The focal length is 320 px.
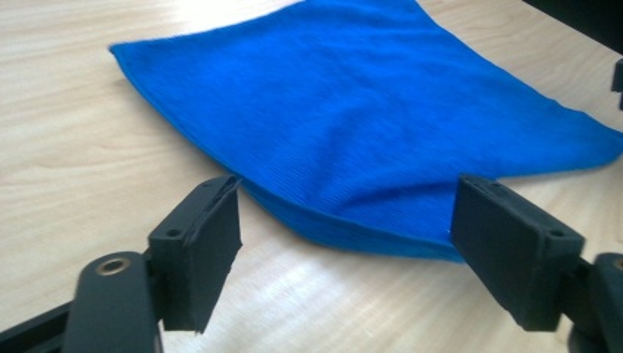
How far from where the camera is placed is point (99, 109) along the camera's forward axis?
0.204 metres

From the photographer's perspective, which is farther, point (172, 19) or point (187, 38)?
point (172, 19)

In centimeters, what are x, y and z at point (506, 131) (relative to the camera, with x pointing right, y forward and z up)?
(15.3, 25.0, 3.5)

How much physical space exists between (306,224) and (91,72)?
18.8cm

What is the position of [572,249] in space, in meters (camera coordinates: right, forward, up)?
(0.055, 0.067, -0.015)

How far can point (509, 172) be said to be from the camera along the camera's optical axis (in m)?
0.223

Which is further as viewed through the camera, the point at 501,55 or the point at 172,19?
the point at 501,55

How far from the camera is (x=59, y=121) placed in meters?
0.193

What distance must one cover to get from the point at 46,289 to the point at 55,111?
0.116m

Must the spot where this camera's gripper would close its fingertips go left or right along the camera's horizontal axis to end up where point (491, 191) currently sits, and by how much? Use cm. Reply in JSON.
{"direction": "right", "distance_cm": 4.0}

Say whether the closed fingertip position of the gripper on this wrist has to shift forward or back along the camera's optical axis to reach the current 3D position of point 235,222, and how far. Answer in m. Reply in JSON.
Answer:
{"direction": "back", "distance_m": 0.019}

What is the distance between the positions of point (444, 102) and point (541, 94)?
11.0cm

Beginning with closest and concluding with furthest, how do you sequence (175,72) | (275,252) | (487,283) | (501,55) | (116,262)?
(116,262), (487,283), (275,252), (175,72), (501,55)

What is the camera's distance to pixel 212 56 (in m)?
0.249

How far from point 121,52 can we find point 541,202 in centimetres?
30.6

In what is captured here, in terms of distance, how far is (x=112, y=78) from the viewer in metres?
0.222

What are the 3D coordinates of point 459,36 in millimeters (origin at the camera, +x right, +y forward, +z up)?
(161, 348, 154)

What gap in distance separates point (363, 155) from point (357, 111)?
42 millimetres

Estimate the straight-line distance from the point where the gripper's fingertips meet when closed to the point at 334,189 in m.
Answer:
0.077

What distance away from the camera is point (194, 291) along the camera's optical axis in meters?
0.070

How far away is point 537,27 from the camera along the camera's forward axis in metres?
0.397

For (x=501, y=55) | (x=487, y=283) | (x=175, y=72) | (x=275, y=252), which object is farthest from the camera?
(x=501, y=55)

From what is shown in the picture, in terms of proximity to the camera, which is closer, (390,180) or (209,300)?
(209,300)

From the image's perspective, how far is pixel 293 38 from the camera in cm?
28.2

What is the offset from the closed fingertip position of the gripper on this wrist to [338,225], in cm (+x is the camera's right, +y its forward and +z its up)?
(0.4, 5.3, -1.8)

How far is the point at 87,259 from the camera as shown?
149 mm

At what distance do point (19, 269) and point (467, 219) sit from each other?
186 millimetres
